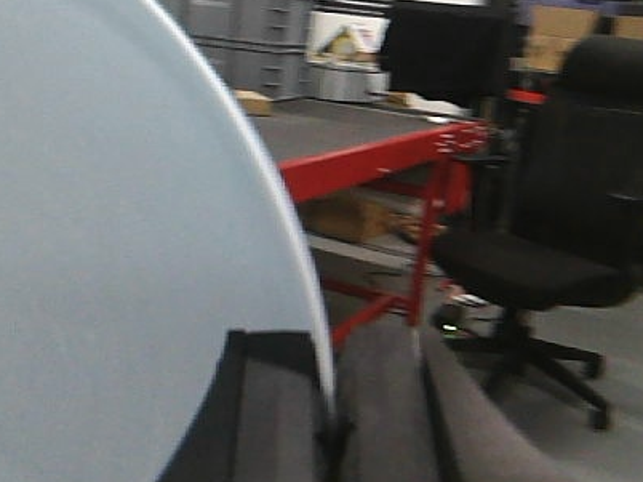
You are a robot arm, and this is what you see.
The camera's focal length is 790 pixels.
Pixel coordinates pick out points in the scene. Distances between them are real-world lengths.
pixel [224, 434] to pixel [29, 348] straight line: 8.2 cm
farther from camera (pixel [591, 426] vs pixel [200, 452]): Pixel [591, 426]
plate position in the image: [23, 257]
